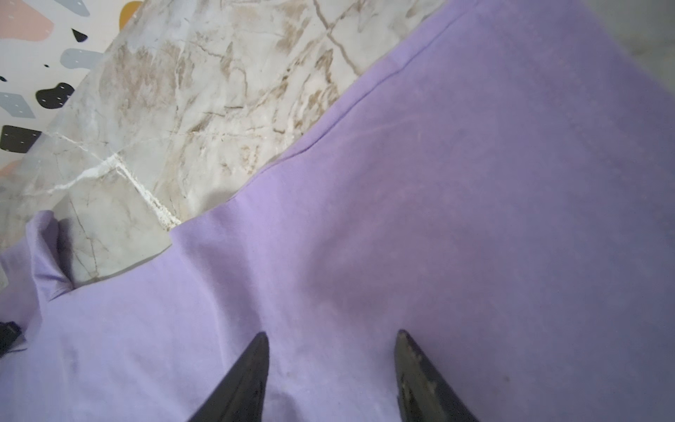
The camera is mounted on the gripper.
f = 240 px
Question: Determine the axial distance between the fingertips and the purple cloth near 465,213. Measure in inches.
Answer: 0.7

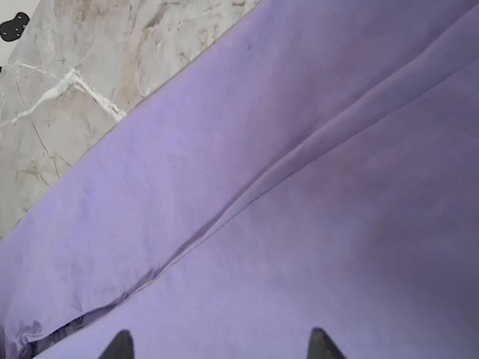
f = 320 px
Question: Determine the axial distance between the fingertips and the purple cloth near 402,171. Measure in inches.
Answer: 1.5

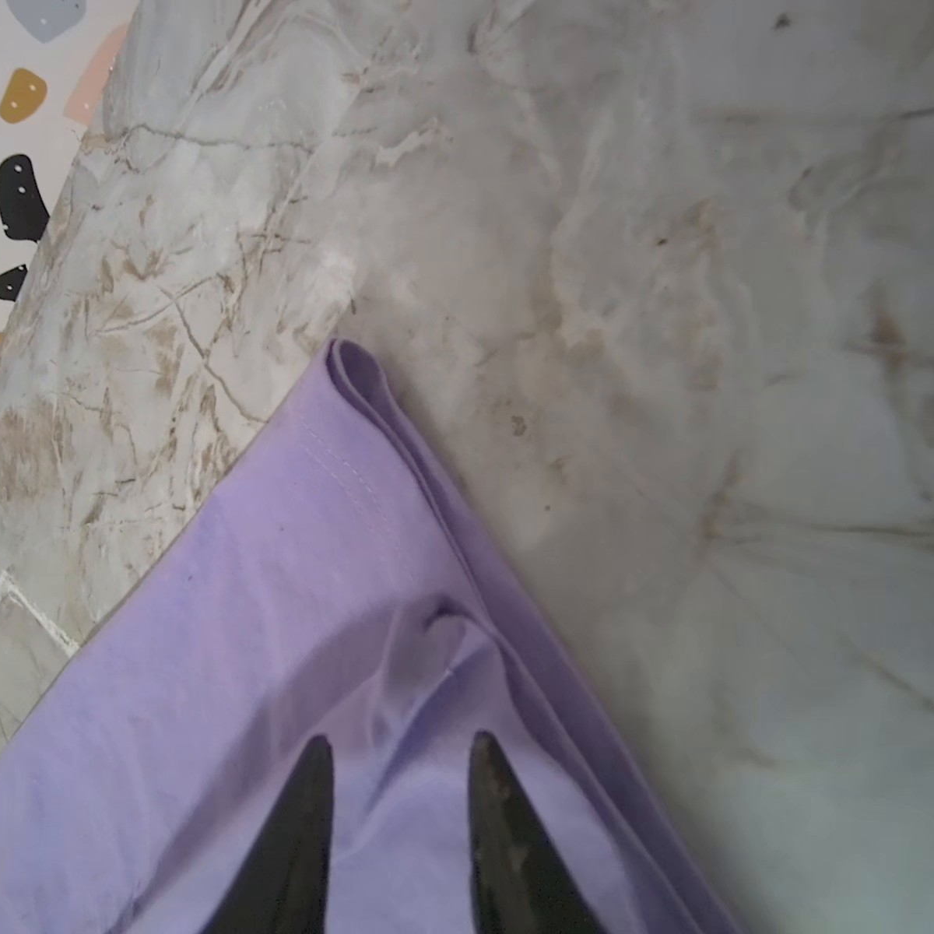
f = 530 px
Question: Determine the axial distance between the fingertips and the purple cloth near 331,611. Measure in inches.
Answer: 2.3

